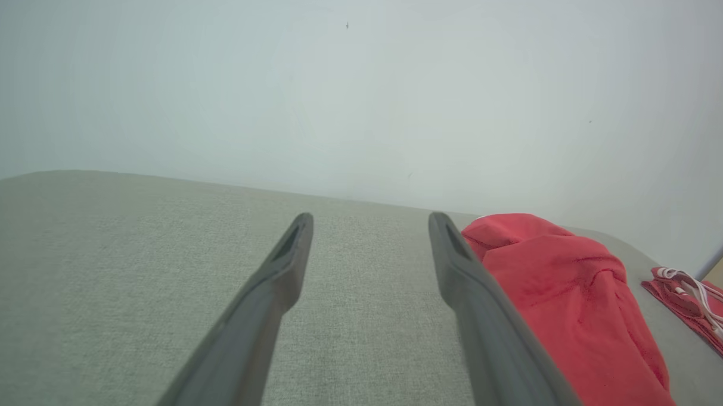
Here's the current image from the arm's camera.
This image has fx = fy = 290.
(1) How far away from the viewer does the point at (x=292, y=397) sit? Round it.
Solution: The point at (x=292, y=397) sits about 17 cm away.
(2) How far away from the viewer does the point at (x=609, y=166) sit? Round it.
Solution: The point at (x=609, y=166) sits about 69 cm away.
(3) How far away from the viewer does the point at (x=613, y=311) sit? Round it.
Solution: The point at (x=613, y=311) sits about 19 cm away.
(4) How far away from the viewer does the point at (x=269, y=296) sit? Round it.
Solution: The point at (x=269, y=296) sits about 7 cm away.
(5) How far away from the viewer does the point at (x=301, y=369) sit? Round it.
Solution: The point at (x=301, y=369) sits about 19 cm away.
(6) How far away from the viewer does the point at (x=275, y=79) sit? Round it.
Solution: The point at (x=275, y=79) sits about 50 cm away.
